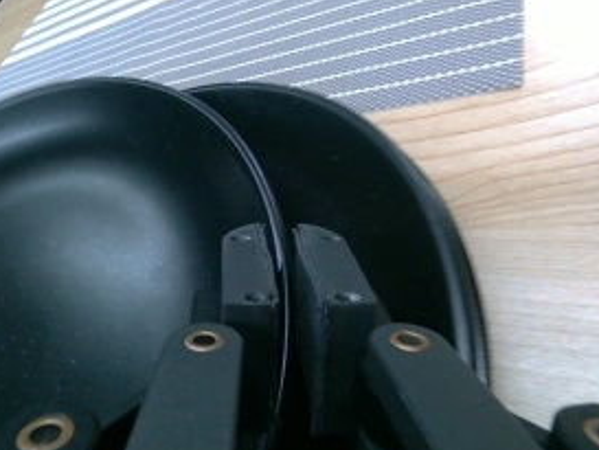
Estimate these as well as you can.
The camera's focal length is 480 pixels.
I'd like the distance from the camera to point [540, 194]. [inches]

5.8 inches

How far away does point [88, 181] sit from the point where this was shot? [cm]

19.3 centimeters

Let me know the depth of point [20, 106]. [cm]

19.5 centimeters

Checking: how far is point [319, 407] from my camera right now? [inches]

3.1 inches

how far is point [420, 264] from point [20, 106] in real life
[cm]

18.2 centimeters

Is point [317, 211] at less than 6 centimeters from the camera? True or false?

false

